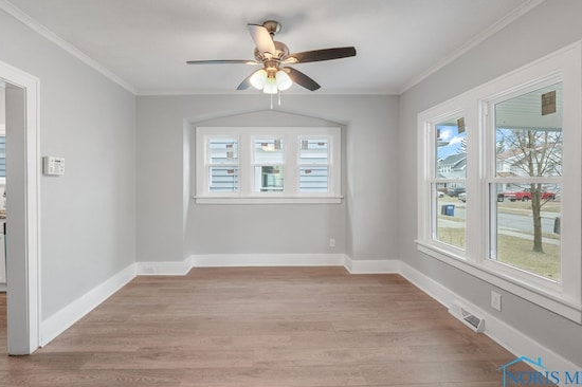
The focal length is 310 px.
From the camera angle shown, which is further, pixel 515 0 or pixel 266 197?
pixel 266 197

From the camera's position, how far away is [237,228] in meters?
4.64

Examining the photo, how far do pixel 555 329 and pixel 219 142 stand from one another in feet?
13.6

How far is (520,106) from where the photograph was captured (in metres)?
2.42

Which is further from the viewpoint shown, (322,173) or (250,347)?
(322,173)

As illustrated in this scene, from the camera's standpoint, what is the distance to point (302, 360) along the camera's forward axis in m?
2.27

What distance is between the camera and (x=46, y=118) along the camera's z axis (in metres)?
2.35

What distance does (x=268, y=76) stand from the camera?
7.98 feet

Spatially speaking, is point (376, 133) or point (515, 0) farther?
point (376, 133)

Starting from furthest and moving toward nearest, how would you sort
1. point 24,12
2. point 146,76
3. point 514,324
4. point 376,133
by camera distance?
point 376,133
point 146,76
point 514,324
point 24,12

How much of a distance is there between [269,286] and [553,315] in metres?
2.63

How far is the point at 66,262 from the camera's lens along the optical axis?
2.63 metres

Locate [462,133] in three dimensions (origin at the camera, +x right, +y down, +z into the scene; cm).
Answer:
(168, -59, 308)

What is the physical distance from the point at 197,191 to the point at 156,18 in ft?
9.02

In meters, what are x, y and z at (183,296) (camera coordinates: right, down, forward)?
(-1.21, 1.15, 3.43)

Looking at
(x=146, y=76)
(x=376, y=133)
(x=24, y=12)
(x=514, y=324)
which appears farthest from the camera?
(x=376, y=133)

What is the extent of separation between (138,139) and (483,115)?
13.1 ft

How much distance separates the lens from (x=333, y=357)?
7.56ft

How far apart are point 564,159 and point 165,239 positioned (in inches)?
163

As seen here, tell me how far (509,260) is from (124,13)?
3493mm

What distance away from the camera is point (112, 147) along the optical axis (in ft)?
11.3

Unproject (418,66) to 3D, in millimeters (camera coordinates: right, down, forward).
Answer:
(1352, -1366, 3291)

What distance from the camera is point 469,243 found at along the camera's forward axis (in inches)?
113
